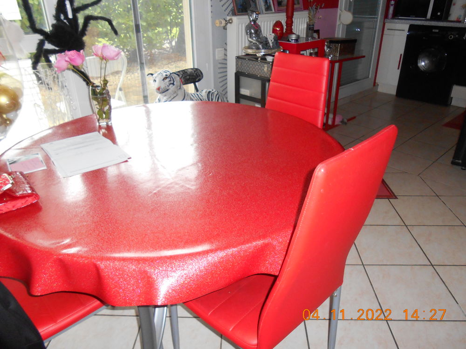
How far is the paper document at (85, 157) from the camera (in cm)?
123.0
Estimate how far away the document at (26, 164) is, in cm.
109.9
